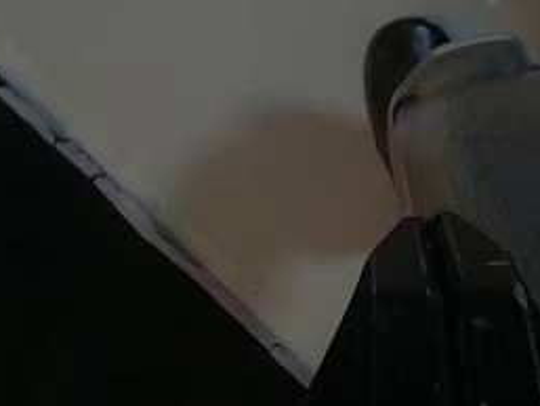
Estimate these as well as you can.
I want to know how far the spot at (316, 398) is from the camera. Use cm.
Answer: 8.2 centimeters
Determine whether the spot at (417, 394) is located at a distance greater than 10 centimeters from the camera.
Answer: no
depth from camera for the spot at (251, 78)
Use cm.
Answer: 58.7 centimeters
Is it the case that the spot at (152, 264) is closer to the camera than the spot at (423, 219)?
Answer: no
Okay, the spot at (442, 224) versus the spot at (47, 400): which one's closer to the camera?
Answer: the spot at (442, 224)
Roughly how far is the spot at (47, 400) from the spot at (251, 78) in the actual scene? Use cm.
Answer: 26.0 centimeters
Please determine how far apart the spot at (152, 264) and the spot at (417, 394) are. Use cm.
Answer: 54.4 centimeters
